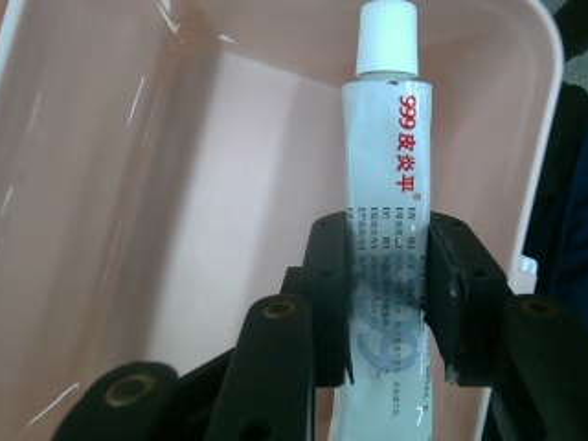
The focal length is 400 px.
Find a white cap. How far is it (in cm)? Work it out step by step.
Location: (377, 50)
Edge pixels: (359, 38), (416, 38)
Size in the image = 416 − 359 = 57 px
Physical size ≈ 1.4 cm
Distance from the camera = focal length × physical size ÷ size in the image = 400 × 1.4 ÷ 57 = 9.8 cm
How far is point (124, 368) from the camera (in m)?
0.06
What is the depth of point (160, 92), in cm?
21.9
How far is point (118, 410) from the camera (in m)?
0.05
